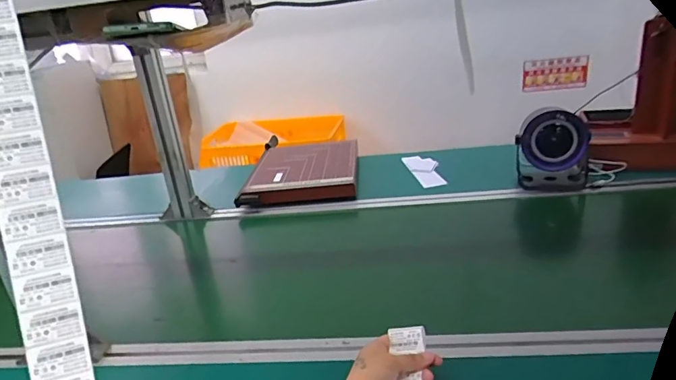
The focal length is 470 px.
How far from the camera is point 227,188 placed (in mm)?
1269

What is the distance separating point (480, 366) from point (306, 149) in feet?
2.52

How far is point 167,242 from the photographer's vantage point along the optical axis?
1.00 meters

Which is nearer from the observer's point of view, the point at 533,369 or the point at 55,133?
the point at 533,369

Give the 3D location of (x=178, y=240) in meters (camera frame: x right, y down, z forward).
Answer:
(-0.339, 0.107, 1.003)

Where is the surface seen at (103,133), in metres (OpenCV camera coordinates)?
(-1.150, -0.280, 2.315)

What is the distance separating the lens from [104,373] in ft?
1.96

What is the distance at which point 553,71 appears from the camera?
2.28 m

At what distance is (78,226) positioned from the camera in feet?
3.38

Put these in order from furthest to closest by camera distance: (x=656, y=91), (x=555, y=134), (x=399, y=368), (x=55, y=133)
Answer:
(x=55, y=133) → (x=656, y=91) → (x=555, y=134) → (x=399, y=368)

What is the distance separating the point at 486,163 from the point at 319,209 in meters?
0.42

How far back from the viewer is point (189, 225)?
1011 millimetres

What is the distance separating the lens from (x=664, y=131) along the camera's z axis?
1032 mm

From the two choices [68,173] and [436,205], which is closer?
[436,205]

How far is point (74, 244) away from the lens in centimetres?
100.0

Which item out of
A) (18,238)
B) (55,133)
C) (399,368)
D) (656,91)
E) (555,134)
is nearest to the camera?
(18,238)

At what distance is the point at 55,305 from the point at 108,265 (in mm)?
690

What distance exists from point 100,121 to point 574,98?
237.2 cm

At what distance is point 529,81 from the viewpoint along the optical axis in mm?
2333

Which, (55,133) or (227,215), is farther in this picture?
(55,133)

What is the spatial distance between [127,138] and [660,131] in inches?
87.93

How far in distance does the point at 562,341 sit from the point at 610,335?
5.6 cm

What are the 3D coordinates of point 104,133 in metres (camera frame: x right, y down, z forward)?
(-1.149, -0.277, 2.319)
